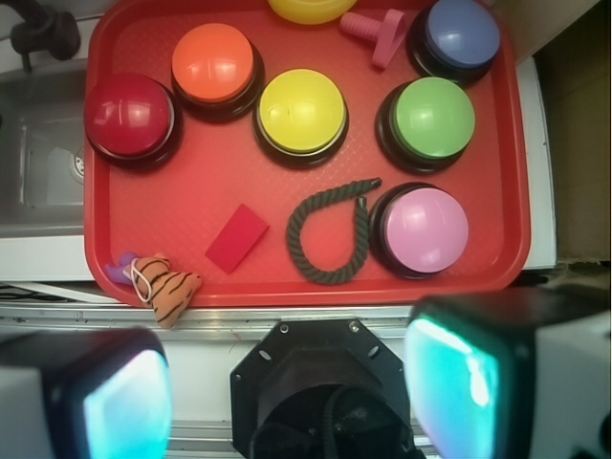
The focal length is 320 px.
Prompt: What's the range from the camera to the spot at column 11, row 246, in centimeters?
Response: 27.6 cm.

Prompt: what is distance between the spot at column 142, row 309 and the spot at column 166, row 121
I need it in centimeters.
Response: 16.4 cm.

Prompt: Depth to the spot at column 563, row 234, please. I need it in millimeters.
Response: 324 mm.

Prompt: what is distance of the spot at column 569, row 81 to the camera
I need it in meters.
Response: 0.307 m.

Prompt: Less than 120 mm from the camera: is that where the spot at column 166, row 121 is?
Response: No.

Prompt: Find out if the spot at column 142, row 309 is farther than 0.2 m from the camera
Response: Yes.

